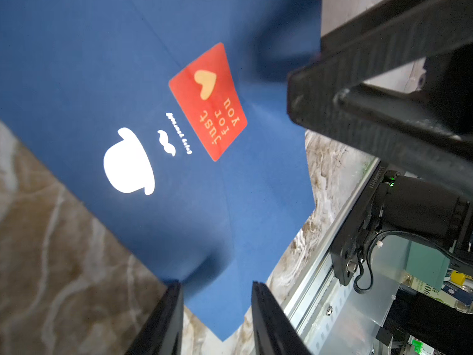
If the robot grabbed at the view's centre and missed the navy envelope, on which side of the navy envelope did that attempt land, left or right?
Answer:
right
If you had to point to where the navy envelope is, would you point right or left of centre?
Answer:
left
